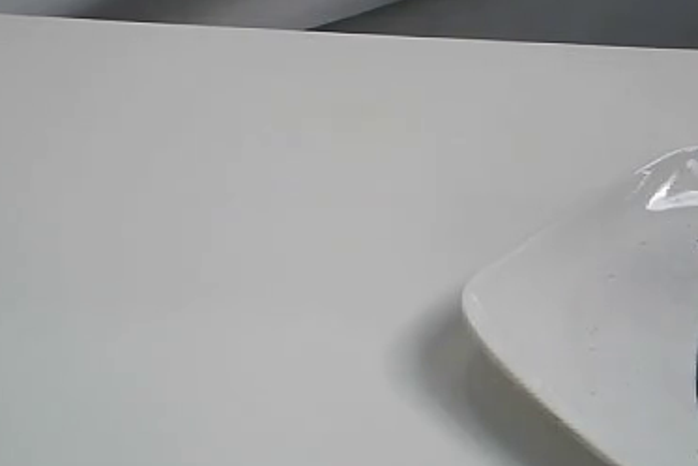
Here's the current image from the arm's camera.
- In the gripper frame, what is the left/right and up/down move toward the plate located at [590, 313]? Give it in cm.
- 11.2 cm right and 14.7 cm down
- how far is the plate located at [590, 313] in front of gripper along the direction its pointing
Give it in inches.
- 9.7 in
